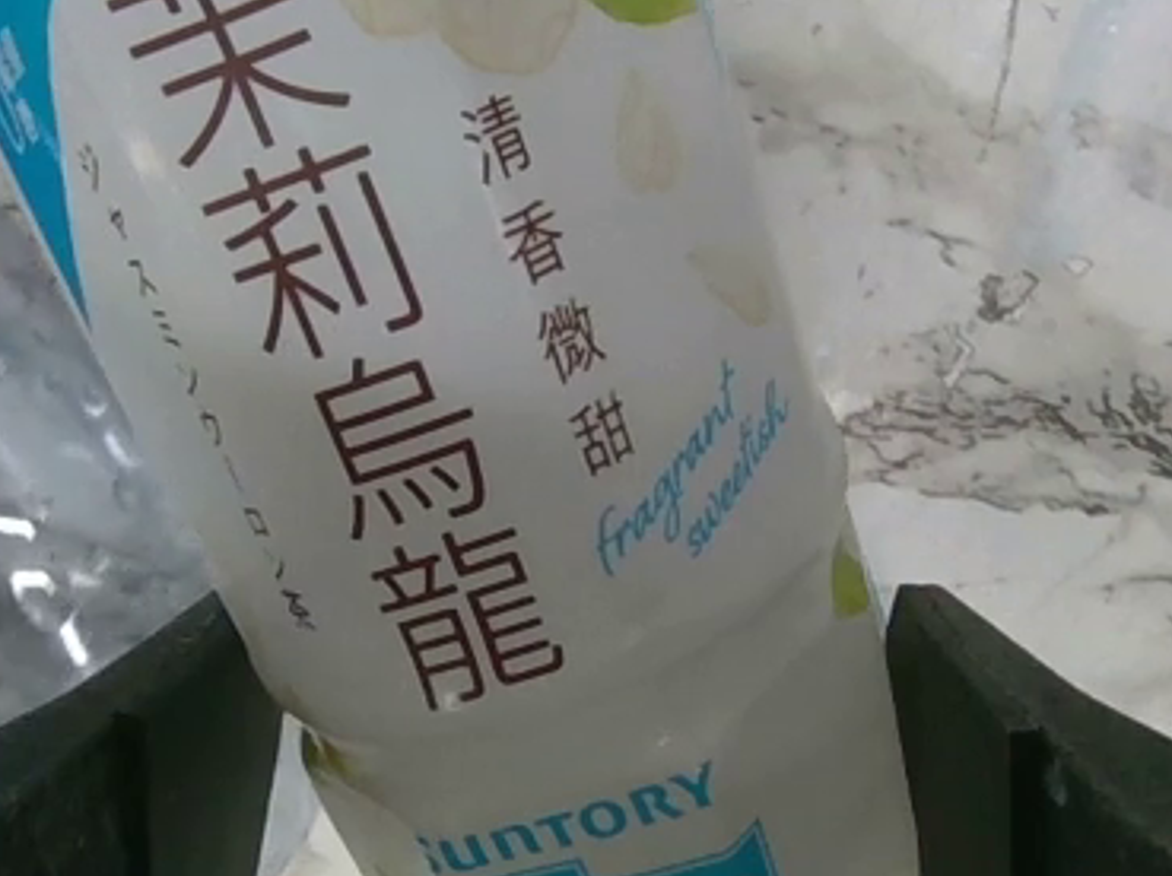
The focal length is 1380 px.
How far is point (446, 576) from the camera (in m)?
0.109
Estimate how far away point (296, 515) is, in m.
0.107
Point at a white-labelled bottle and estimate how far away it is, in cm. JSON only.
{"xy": [433, 303], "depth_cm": 10.1}
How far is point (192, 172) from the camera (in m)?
0.097
